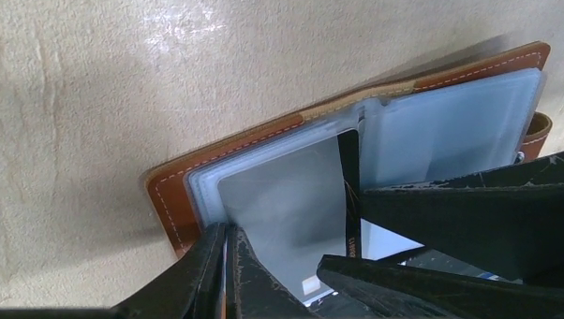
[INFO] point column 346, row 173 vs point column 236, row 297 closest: point column 236, row 297
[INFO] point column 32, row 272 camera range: 12.6cm
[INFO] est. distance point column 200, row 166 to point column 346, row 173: 6.2cm
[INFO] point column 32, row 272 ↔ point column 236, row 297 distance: 8.7cm
